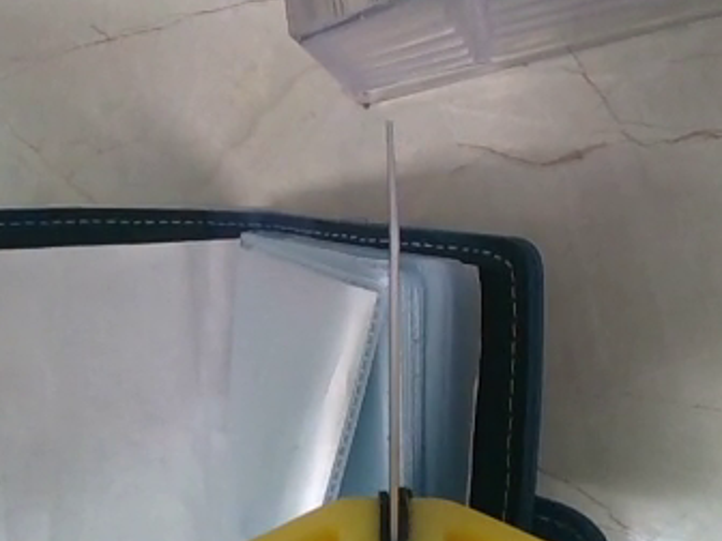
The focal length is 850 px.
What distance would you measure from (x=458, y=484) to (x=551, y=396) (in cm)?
3.7

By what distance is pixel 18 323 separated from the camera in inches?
6.25

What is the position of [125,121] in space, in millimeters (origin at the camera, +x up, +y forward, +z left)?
(38, 215, 60)

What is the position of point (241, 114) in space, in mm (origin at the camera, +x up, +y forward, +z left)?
(36, 196, 28)

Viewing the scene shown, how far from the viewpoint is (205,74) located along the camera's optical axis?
20.1 centimetres

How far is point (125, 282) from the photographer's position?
6.15 inches

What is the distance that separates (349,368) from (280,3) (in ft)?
0.309

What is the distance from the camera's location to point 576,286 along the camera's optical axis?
0.522 feet

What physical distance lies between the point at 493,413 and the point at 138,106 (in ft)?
0.417

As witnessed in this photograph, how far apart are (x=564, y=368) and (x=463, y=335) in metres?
0.038

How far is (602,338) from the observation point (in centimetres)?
15.7

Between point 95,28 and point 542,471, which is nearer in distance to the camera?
point 542,471

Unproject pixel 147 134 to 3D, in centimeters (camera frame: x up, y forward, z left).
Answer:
(3.4, 21.2, 5.4)

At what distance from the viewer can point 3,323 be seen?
15.9 cm

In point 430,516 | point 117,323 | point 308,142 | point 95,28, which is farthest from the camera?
point 95,28

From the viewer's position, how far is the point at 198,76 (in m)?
0.202

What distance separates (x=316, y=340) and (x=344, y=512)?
0.054 m

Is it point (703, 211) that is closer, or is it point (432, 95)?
point (703, 211)

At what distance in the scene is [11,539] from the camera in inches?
6.38

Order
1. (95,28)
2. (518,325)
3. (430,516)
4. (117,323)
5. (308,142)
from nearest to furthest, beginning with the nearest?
(430,516) < (518,325) < (117,323) < (308,142) < (95,28)

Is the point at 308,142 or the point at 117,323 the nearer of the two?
the point at 117,323

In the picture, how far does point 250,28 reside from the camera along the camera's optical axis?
19.3 centimetres

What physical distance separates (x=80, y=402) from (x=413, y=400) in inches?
2.58
